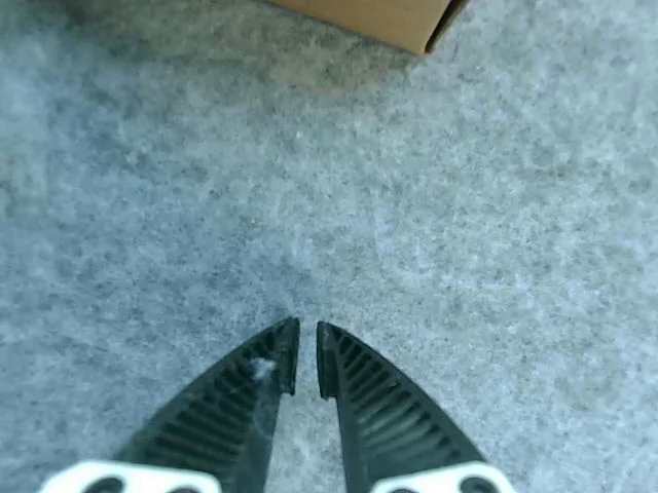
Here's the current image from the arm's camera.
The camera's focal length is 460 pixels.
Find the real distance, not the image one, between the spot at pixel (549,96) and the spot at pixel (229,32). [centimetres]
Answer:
10.1
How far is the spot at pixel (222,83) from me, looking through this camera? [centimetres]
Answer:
13.7
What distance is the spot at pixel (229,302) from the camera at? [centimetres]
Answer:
13.1
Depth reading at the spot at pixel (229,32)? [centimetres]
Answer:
13.9
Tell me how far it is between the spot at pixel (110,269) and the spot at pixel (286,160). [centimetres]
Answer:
5.8
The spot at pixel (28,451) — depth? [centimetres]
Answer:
12.1
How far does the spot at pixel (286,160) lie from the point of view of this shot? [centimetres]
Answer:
13.7
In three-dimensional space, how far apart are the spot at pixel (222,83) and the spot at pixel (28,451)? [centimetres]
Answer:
11.3
